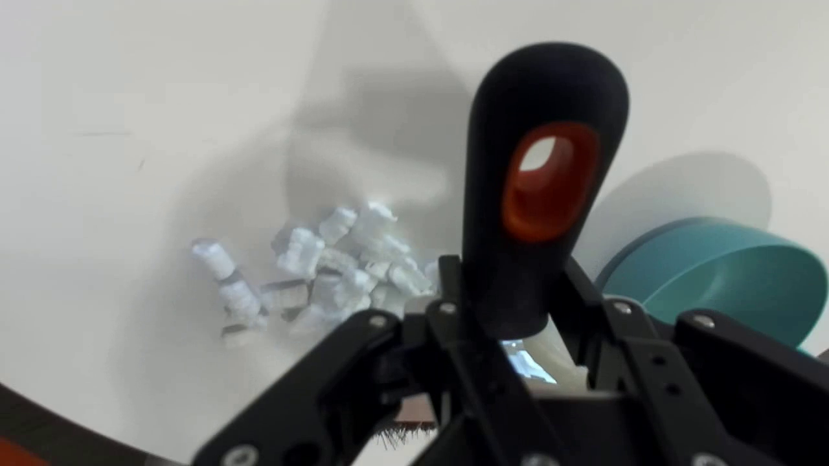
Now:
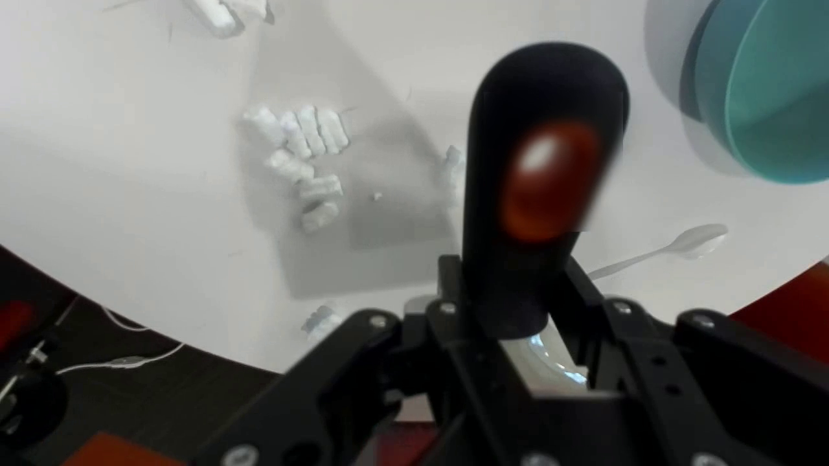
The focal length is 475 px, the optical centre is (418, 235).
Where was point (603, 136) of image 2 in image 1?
on the gripper
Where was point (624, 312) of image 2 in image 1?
on the gripper
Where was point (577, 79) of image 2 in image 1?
on the gripper
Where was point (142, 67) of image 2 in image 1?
[99, 188]
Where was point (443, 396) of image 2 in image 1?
on the gripper
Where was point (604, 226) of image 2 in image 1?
hidden
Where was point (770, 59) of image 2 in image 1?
[655, 297]
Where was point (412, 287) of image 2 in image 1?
hidden
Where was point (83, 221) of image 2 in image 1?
out of view
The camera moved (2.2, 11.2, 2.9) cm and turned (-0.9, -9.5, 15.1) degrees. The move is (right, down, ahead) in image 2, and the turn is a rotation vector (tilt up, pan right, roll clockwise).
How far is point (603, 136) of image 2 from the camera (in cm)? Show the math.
In image 1: it moves with the camera, so can't triangulate
Depth by eye ~ 10.8 cm
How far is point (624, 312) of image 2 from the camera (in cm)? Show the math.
In image 1: it moves with the camera, so can't triangulate
Depth by eye ~ 12.5 cm
